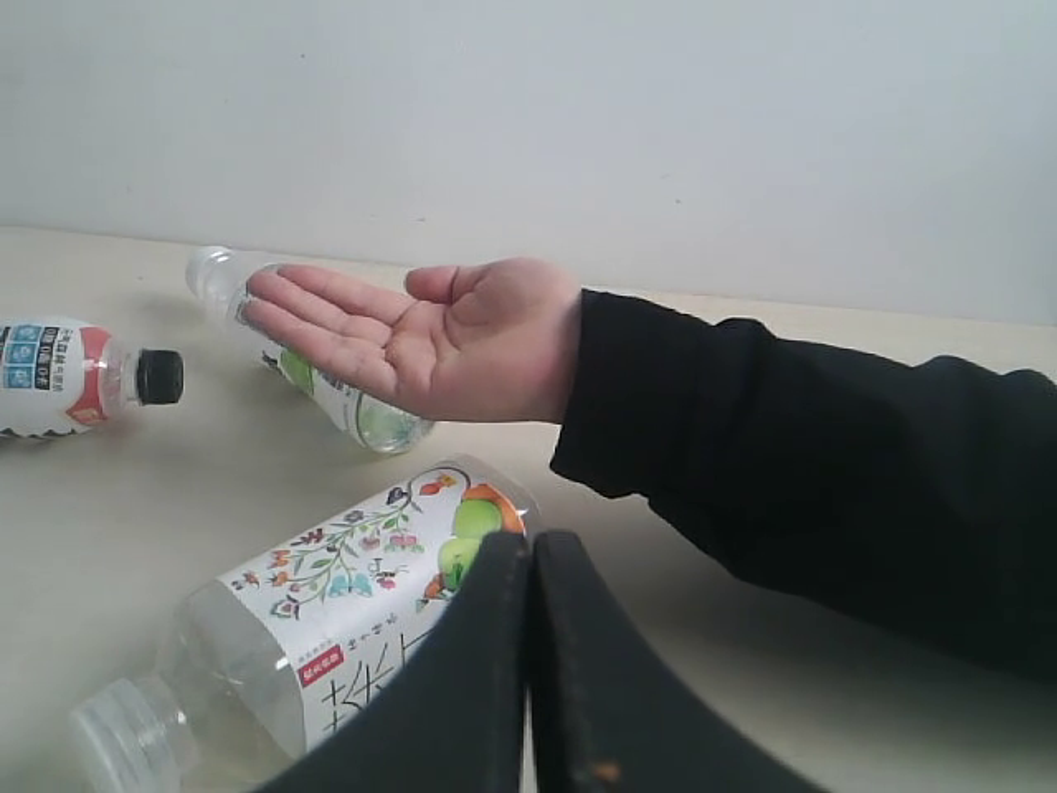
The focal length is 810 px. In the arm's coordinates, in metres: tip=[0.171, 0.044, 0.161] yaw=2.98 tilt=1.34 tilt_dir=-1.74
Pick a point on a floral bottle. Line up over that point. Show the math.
Floral bottle: at (316, 620)
Where the gripper would land: below the picture
Offset right in the picture: about -0.056 m
Offset up in the picture: about 0.083 m
Picture right, in the arm's axes = (cos(yaw), sin(yaw)) = (cos(2.98), sin(2.98)) = (-0.987, 0.161)
Picture up, in the arm's axes = (-sin(yaw), cos(yaw)) = (-0.161, -0.987)
Move = offset right * picture right + offset up * picture up = -0.056 * (-0.987, 0.161) + 0.083 * (-0.161, -0.987) = (0.042, -0.091) m
Target = tip + move = (0.171, 0.044) + (0.042, -0.091) = (0.213, -0.047) m
Length of the move = sqrt(0.042^2 + (-0.091)^2) = 0.100 m
Lined up before the move (within 0.02 m)? 0.100 >= 0.02, so no
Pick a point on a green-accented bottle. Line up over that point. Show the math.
Green-accented bottle: at (357, 410)
Where the gripper would land: below the picture
Offset right in the picture: about -0.075 m
Offset up in the picture: about 0.252 m
Picture right, in the arm's axes = (cos(yaw), sin(yaw)) = (cos(2.98), sin(2.98)) = (-0.987, 0.161)
Picture up, in the arm's axes = (-sin(yaw), cos(yaw)) = (-0.161, -0.987)
Move = offset right * picture right + offset up * picture up = -0.075 * (-0.987, 0.161) + 0.252 * (-0.161, -0.987) = (0.033, -0.261) m
Target = tip + move = (0.171, 0.044) + (0.033, -0.261) = (0.204, -0.217) m
Length of the move = sqrt(0.033^2 + (-0.261)^2) = 0.263 m
Lined up before the move (within 0.02 m)? 0.263 >= 0.02, so no
